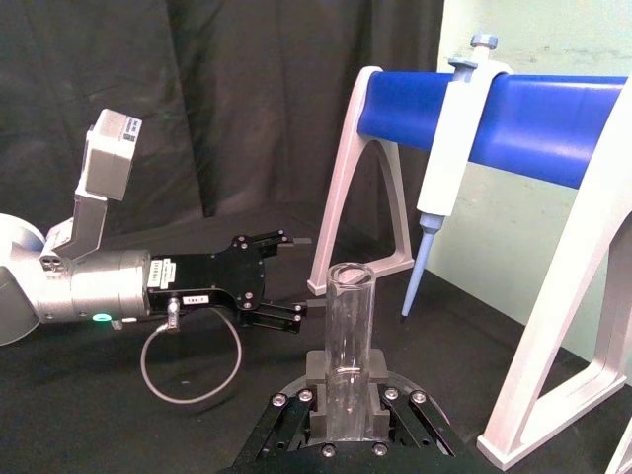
**am i right that point (550, 431) is further from camera than point (15, 368)**
Nope

**Camera distance of point (421, 232)?**
81.3 cm

**What is the distance between the camera and point (110, 195)?**
24.1 cm

**In this picture, how far from the camera is point (118, 80)?**
60.2 cm

**Estimate the camera's range to point (215, 347).**
42.4 cm

**How far back from the lens is point (83, 126)?**
61.2 cm

**Please compute the straight-line distance between point (118, 80) and point (15, 368).**
43.3 cm

**Checking: how far is point (421, 232) from point (110, 195)?**
67.1 cm

